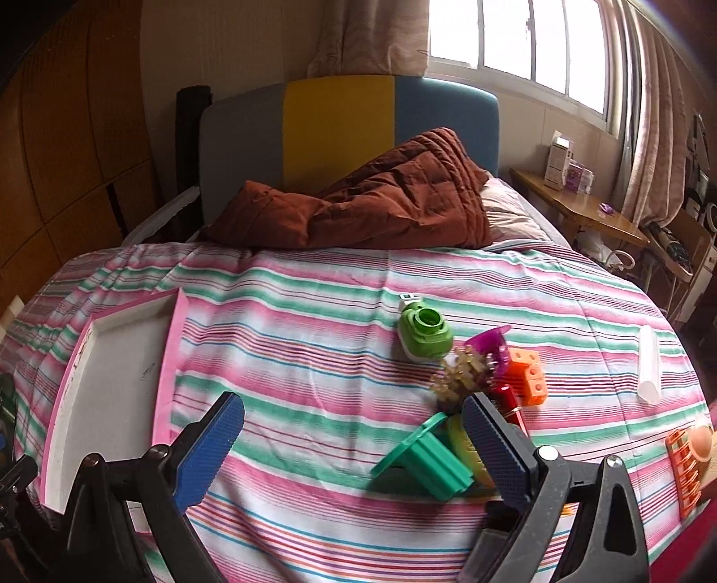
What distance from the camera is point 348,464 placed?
7.56 inches

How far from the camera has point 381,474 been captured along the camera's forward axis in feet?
0.61

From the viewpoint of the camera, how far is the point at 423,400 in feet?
0.77

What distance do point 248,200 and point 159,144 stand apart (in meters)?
1.25

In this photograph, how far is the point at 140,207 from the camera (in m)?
1.00

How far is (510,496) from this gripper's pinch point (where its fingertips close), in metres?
0.09

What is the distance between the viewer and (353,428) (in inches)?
8.48

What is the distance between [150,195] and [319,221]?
1.29m

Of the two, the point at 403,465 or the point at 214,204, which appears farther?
the point at 214,204

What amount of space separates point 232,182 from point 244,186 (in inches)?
25.09

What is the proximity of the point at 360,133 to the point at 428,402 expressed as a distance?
2.733 ft

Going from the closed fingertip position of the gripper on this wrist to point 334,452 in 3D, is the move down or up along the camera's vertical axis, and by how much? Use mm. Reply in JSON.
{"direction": "down", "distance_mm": 75}

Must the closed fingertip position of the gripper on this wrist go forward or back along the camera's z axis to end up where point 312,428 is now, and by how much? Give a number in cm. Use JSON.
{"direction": "forward", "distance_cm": 8.5}

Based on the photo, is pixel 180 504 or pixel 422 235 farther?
pixel 422 235

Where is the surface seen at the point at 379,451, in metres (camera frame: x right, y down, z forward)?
(0.022, 0.111, 0.200)

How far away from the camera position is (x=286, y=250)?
417mm

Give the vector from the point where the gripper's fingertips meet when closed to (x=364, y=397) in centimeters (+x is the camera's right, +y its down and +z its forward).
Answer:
(0.9, 3.8, 10.7)

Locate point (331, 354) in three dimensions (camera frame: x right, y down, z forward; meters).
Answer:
(-0.021, 0.042, 0.274)

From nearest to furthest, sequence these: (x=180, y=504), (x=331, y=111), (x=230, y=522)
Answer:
(x=180, y=504)
(x=230, y=522)
(x=331, y=111)

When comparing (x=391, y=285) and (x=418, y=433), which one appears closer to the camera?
(x=418, y=433)

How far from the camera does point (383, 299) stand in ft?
1.09

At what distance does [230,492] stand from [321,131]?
3.078 ft

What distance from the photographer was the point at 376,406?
0.23m

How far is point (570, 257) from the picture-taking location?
0.43 meters

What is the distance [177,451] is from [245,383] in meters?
0.19

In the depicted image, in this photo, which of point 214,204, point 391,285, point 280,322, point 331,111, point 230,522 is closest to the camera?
point 230,522

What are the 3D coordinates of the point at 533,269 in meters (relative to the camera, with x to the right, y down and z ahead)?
(0.306, -0.074, 0.387)
